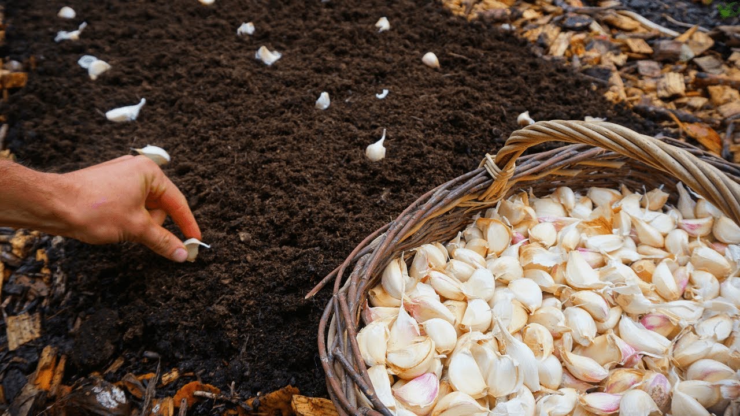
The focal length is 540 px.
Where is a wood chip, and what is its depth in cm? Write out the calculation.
Location: (312, 406)
Opposite edges: (290, 403), (338, 413)
Apparent size = sqrt((338 - 290)^2 + (413 - 403)^2) = 49 px
Real size ≈ 3.5 cm
Depth = focal length * real size / apparent size = 540 * 3.5 / 49 = 38.6 cm
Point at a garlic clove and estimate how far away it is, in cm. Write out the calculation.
Location: (374, 341)
Opposite edges: (369, 366), (380, 320)
Apparent size = sqrt((380 - 369)^2 + (366 - 320)^2) = 47 px
Real size ≈ 3.2 cm
Depth = focal length * real size / apparent size = 540 * 3.2 / 47 = 36.8 cm
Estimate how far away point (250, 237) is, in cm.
48.3
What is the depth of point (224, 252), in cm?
47.7
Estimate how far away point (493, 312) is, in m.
0.380
